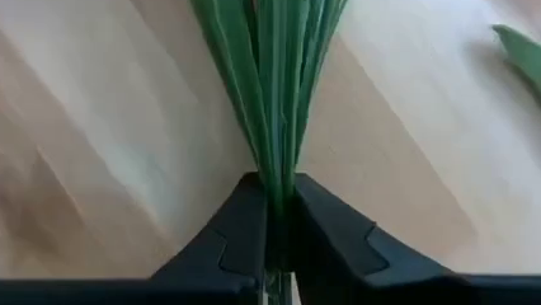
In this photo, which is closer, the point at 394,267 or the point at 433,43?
the point at 394,267

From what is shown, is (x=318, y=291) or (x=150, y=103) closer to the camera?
(x=318, y=291)

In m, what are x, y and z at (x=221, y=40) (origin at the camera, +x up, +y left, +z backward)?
(0.026, 0.011, -0.093)

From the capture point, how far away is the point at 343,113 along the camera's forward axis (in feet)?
0.402

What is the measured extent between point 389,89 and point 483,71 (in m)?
0.030

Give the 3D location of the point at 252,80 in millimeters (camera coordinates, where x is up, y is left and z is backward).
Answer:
(17, 4, -95)

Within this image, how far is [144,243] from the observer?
116 millimetres

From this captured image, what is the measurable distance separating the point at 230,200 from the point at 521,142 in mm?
94

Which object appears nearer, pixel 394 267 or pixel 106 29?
pixel 394 267

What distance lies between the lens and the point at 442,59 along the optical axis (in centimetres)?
12.7

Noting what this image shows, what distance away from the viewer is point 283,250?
9.5cm

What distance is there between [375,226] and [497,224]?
0.068 m

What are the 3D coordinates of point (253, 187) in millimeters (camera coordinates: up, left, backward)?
(-8, 4, -97)

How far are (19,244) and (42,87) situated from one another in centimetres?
4.5

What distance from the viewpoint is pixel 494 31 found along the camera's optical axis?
129 millimetres

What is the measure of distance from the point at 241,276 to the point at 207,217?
6.0 cm

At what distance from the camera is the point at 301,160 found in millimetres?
120

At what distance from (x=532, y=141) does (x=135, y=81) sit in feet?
0.394

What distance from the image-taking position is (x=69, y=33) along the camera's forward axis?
0.116 metres

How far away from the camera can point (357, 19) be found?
0.124 metres

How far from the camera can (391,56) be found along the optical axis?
125 mm
